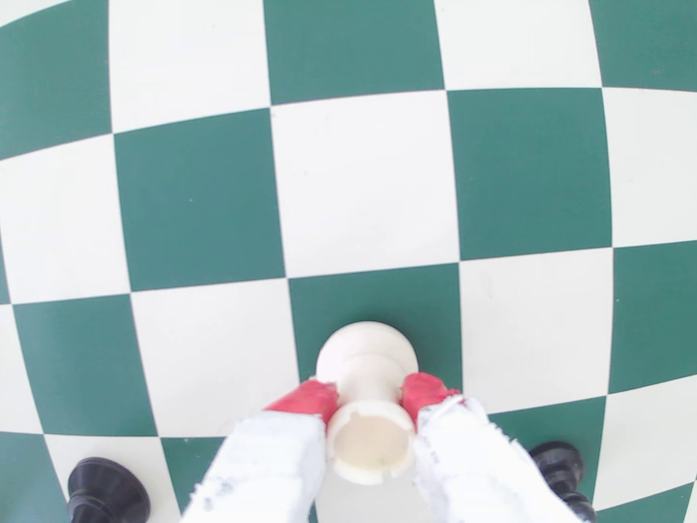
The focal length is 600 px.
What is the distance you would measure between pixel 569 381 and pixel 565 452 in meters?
0.018

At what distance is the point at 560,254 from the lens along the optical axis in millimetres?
128

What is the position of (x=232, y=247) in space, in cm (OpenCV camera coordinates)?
(-2.5, -0.3, 12.9)

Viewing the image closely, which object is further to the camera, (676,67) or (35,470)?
(35,470)

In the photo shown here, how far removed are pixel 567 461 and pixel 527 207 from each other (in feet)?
0.208

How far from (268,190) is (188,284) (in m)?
0.028

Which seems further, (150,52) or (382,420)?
(150,52)

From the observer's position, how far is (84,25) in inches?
4.71

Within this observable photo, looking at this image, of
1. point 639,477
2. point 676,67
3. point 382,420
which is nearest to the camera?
point 382,420

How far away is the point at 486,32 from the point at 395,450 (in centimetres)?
8.8

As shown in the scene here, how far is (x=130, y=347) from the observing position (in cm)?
13.4

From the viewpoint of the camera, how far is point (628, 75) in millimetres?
120

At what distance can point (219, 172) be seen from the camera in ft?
0.413

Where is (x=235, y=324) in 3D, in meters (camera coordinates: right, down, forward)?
(-0.025, 0.014, 0.132)

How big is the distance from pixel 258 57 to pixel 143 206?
0.042 metres

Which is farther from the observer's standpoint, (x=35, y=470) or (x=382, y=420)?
(x=35, y=470)

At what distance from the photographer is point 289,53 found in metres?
0.121

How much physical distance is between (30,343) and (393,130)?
10.5 centimetres

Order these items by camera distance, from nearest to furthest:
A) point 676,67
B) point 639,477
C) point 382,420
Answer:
point 382,420 < point 676,67 < point 639,477

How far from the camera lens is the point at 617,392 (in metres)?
0.134

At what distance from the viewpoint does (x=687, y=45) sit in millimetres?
117

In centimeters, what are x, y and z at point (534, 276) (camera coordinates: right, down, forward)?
(4.2, 0.3, 12.9)

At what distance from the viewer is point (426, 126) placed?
0.124m
